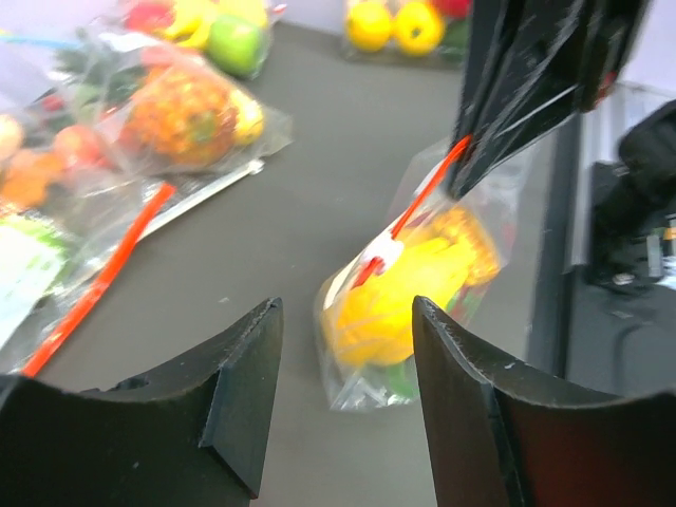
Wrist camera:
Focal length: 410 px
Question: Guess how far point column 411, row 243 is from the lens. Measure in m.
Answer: 0.239 m

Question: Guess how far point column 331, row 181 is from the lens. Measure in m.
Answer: 0.518 m

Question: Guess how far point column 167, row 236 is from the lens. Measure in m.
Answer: 0.461 m

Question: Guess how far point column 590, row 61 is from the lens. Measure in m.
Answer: 0.188 m

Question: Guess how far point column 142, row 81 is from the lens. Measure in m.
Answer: 0.412 m

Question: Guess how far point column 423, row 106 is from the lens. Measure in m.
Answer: 0.609 m

